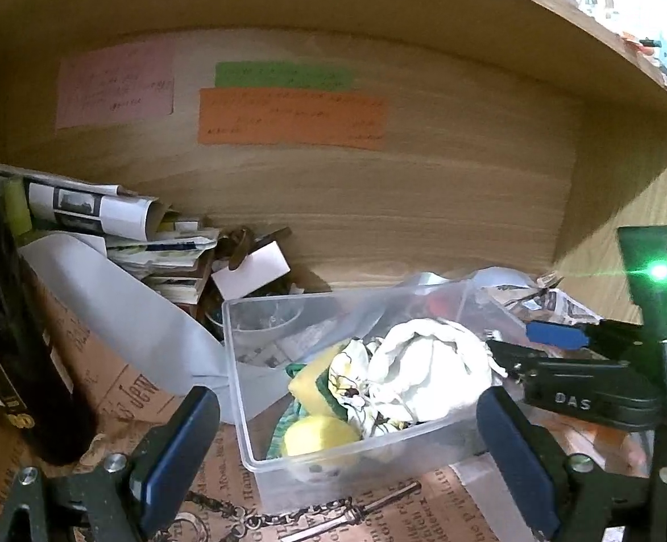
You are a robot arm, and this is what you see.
Of the spot at pixel <396, 128> and the wooden shelf located at <462, 13>, which sits deeper in the scene?

the spot at pixel <396, 128>

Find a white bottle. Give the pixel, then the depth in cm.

no white bottle in this image

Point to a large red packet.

can't see any large red packet

